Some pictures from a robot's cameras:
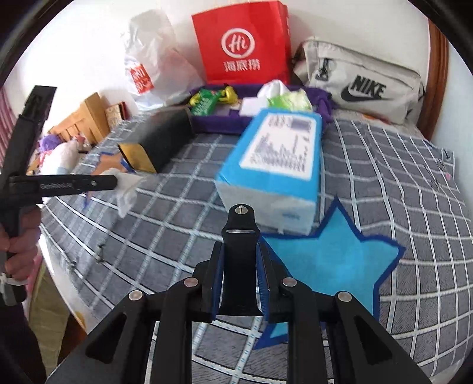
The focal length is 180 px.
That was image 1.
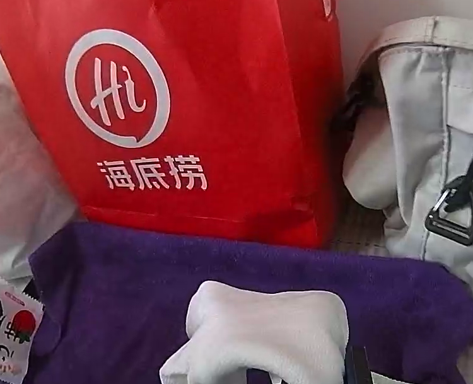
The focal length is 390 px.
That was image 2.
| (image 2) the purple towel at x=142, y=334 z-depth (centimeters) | 27 |
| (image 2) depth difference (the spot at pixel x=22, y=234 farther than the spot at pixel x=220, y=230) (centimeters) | 6 |
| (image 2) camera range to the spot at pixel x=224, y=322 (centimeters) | 13 |
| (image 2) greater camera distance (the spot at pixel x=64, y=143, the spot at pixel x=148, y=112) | spot at pixel x=64, y=143 |
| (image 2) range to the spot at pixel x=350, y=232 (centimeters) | 30 |
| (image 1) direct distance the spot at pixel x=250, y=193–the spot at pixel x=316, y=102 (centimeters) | 31 |
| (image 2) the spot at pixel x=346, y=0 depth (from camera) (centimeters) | 26 |
